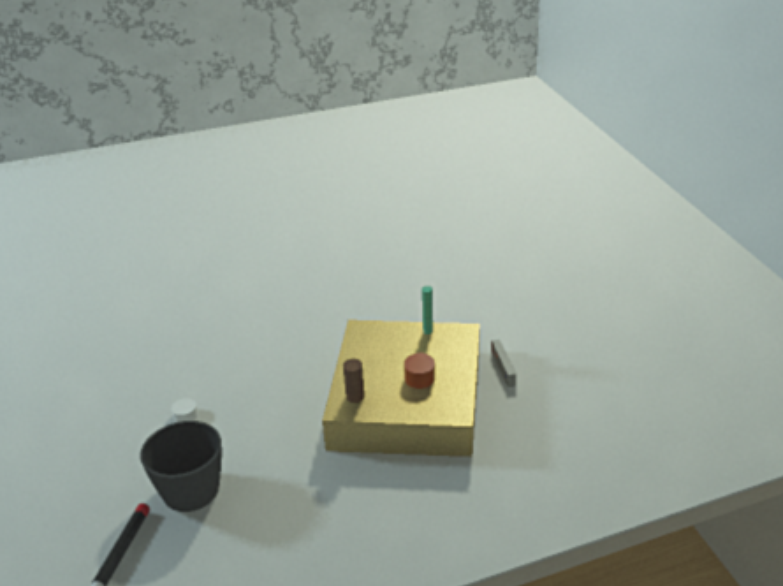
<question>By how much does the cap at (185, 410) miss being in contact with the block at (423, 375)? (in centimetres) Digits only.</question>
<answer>16.0</answer>
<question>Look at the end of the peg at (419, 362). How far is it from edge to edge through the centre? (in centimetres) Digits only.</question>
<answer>3.6</answer>
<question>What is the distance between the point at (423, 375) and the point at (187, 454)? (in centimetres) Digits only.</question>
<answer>27.2</answer>
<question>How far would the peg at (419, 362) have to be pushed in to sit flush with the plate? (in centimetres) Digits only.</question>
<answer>2.3</answer>
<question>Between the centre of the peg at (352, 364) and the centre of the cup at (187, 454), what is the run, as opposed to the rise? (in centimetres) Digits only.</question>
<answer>19.7</answer>
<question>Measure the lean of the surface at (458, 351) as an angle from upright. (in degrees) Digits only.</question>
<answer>90</answer>
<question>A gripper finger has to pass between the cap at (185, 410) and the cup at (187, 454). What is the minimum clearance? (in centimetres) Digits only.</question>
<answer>7.4</answer>
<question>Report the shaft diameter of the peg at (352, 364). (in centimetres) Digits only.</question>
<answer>2.2</answer>
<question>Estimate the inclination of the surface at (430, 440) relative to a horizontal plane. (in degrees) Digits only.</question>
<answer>90</answer>
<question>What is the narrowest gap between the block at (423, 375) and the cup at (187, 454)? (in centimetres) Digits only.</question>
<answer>11.0</answer>
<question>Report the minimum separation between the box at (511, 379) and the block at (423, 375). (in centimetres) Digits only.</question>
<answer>1.5</answer>
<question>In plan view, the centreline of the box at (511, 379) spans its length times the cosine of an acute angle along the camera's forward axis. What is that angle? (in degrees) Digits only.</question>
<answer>10</answer>
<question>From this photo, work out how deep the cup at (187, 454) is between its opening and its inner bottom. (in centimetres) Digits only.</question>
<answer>5.9</answer>
